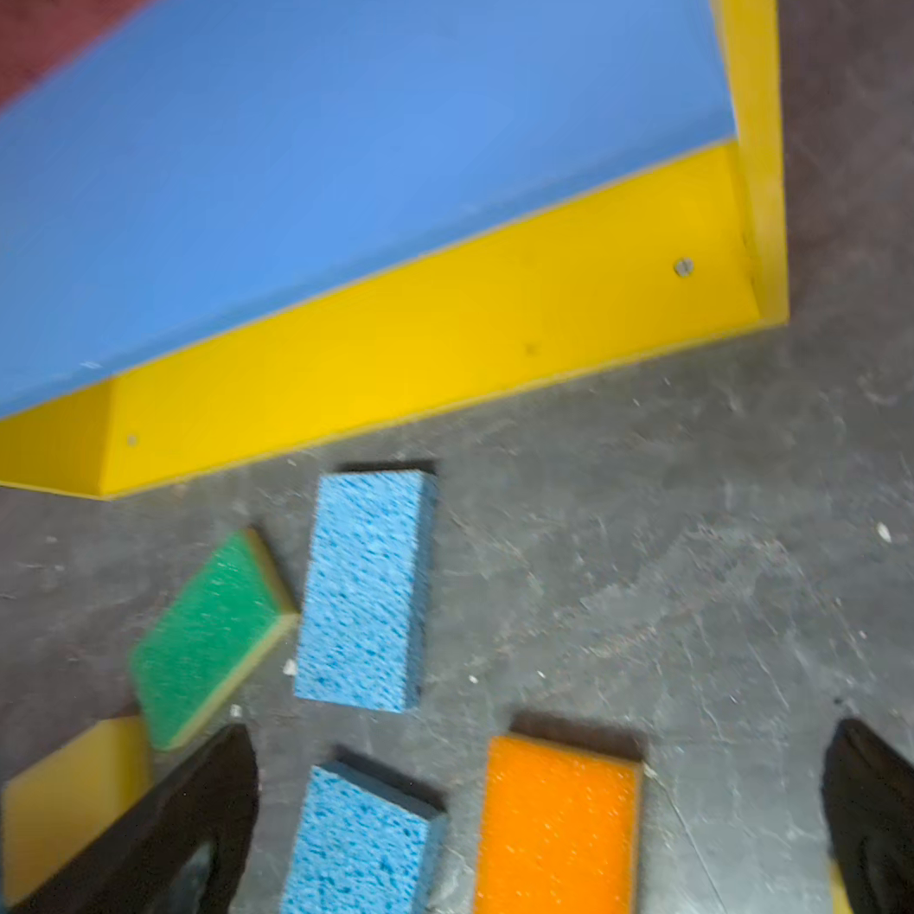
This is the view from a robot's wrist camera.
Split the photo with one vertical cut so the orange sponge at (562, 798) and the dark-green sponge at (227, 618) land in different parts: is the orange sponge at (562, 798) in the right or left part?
Right
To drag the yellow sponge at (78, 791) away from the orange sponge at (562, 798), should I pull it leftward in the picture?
Yes
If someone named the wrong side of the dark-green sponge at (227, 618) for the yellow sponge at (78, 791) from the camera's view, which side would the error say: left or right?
Right
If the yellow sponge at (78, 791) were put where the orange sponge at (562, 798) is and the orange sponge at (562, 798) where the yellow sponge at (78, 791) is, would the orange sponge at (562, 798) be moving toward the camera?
No
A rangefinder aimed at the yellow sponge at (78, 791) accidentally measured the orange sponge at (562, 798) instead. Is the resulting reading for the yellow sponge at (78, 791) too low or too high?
Too low
